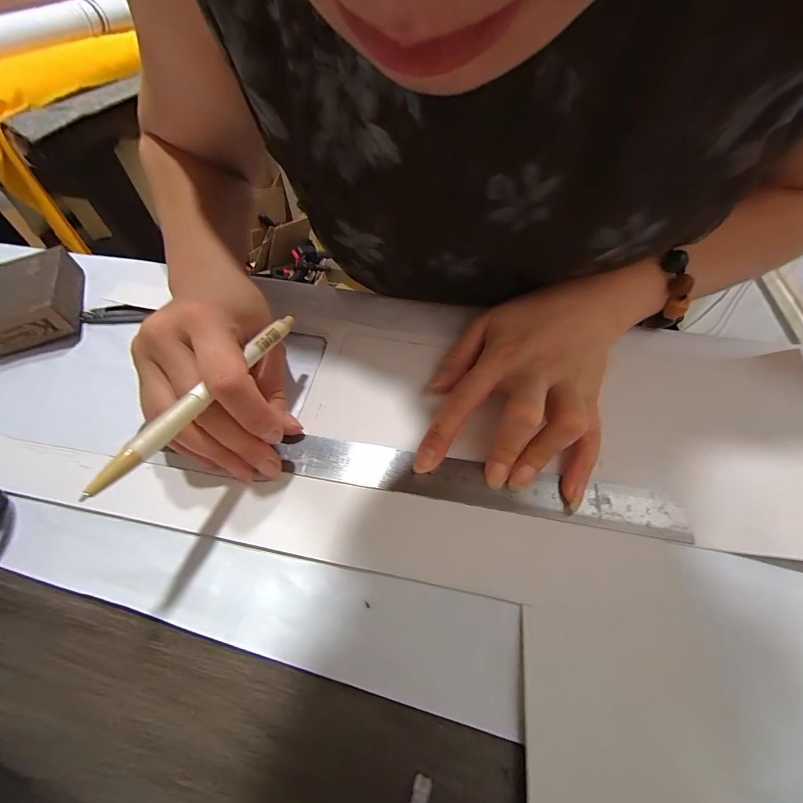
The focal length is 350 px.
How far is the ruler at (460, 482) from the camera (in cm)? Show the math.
Opposite edges: (280, 450), (685, 521)
Real size across the view ≈ 23.9 cm
Size in pixels = sqrt((685 - 280)^2 + (521 - 450)^2) = 411 px
Distance = focal length * real size / size in pixels = 350 * 23.9 / 411 = 20.4 cm
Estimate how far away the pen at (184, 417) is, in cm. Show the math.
Opposite edges: (81, 496), (293, 324)
Real size across the view ≈ 13.9 cm
Size in pixels = sqrt((293 - 81)^2 + (496 - 324)^2) = 273 px
Distance = focal length * real size / size in pixels = 350 * 13.9 / 273 = 17.8 cm
